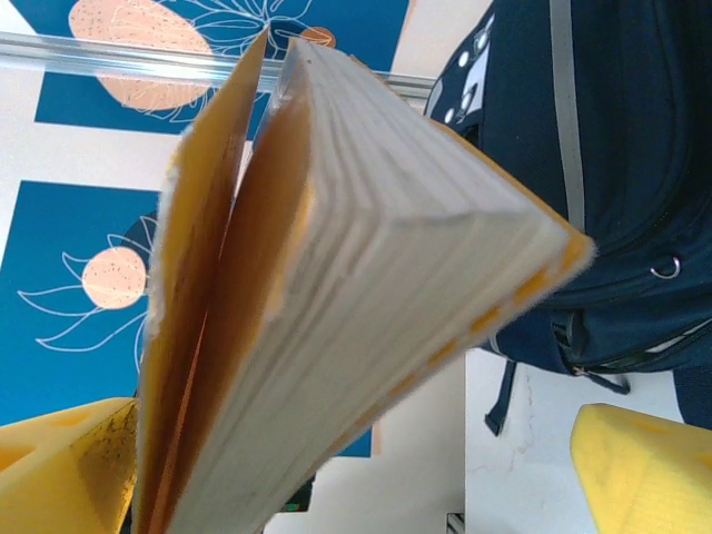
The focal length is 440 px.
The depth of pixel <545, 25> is 26.1 centimeters.
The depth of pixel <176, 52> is 76.5 centimeters.
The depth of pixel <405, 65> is 76.7 centimeters.
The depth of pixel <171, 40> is 73.8 centimeters.
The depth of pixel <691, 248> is 19.3 centimeters.
